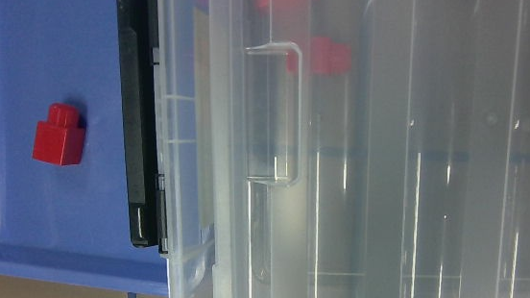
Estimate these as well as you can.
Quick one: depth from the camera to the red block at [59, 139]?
42.9 centimetres
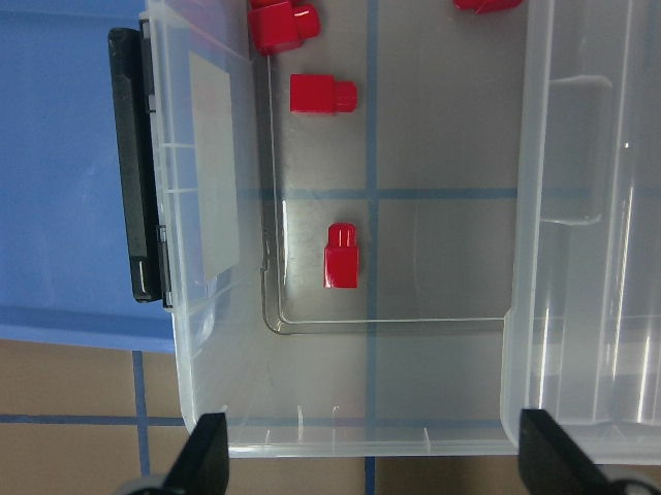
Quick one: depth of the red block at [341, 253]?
42.9 centimetres
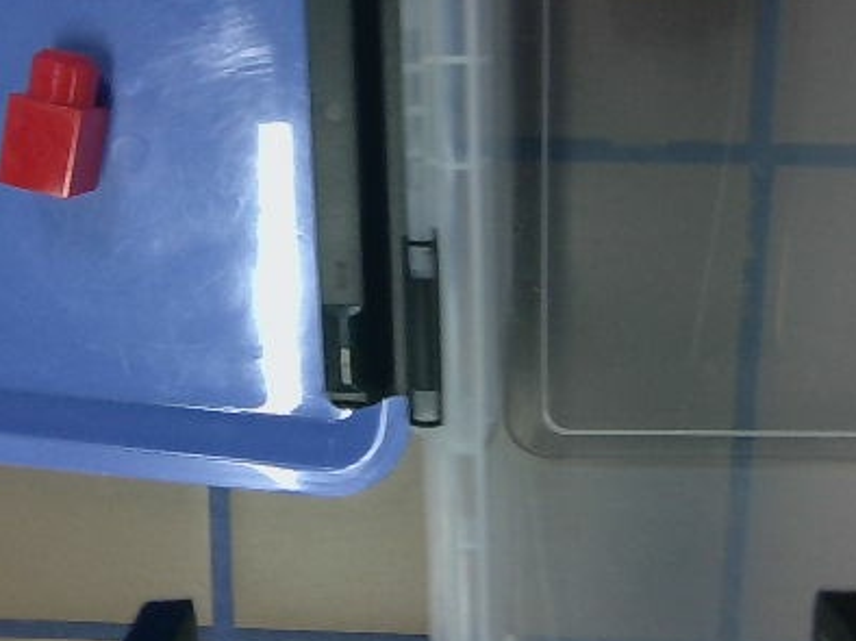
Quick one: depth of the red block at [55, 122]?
41.1 centimetres
